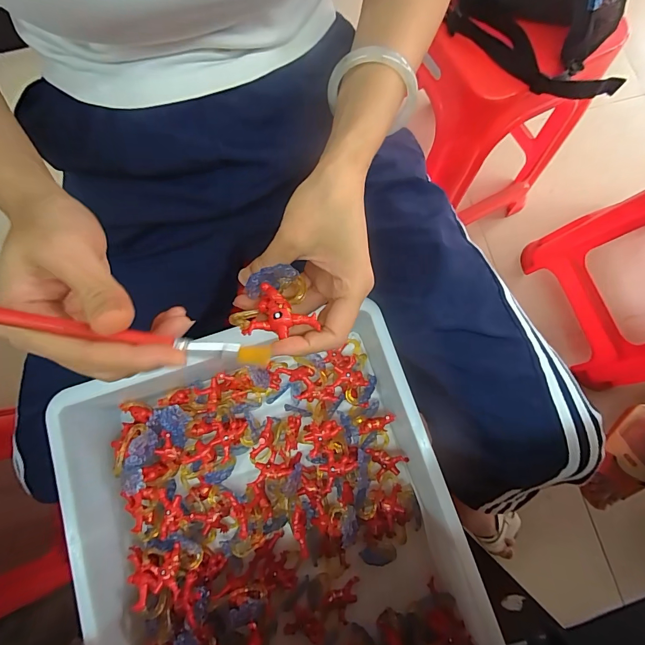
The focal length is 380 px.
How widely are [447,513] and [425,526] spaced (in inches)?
2.86

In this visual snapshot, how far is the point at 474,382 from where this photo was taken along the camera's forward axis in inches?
13.71

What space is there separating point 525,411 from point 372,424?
0.154 metres

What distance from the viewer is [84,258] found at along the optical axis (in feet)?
0.594

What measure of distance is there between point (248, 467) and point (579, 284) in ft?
2.682

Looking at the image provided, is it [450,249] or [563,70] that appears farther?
[563,70]

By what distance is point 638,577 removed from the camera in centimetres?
83.5

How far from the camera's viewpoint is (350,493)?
0.408 metres

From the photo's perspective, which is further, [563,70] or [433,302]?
[563,70]

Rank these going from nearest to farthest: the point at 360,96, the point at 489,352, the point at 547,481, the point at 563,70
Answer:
1. the point at 360,96
2. the point at 489,352
3. the point at 547,481
4. the point at 563,70

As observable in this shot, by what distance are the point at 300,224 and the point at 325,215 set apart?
0.056 feet

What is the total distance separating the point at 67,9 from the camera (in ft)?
0.730

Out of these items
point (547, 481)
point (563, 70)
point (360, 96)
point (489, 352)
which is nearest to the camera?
point (360, 96)

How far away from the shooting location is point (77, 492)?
14.07 inches

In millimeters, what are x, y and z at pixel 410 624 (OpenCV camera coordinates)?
(93, 317, 395)

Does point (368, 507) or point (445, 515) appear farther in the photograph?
point (368, 507)

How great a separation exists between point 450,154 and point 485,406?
1.615 ft

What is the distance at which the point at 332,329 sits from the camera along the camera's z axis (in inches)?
9.44

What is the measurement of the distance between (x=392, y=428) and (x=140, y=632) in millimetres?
330

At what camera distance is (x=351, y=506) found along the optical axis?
0.400 meters

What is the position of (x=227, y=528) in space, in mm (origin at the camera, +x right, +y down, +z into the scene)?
(-109, 236, 429)

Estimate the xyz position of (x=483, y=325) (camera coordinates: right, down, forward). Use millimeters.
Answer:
(146, 3, 340)

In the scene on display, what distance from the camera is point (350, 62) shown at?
0.279m
